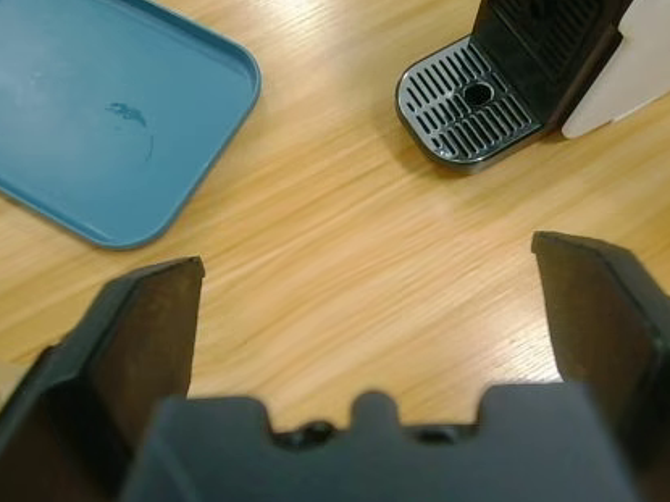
If you resized a life-size image of the black drip grille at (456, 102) to match the actual dimensions of the blue tray at (83, 99), would you be shrinking it?
=> No.
Which one is the better candidate to be covered up by placing the other over it, the blue tray at (83, 99) or the black drip grille?
=> The black drip grille.
Which way does the blue tray at (83, 99) travel if it's shoved inward, toward the photo's middle, left or right?
=> Right.
